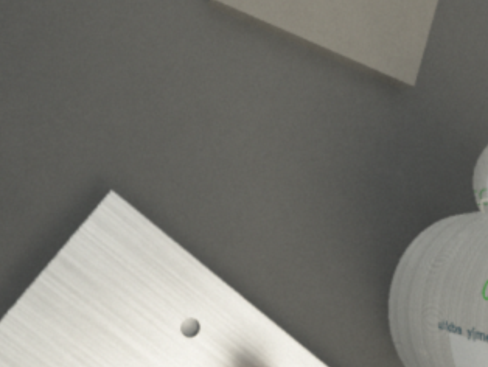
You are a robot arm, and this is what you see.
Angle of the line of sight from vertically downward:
18 degrees
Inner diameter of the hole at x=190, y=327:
0.7 centimetres
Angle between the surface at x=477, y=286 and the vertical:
2 degrees
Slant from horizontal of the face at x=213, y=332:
0 degrees
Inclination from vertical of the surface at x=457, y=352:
2 degrees
